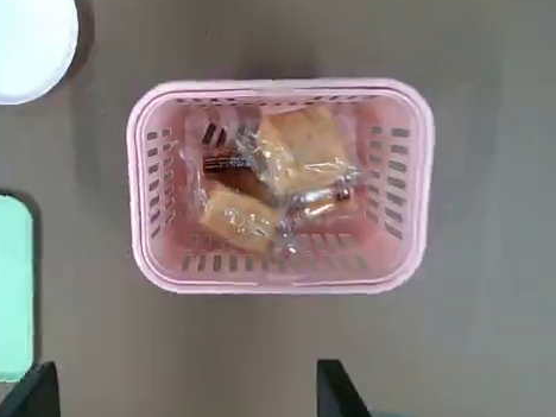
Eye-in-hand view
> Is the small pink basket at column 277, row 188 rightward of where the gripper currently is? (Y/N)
Y
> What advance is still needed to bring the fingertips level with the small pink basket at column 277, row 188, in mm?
Around 301 mm forward.
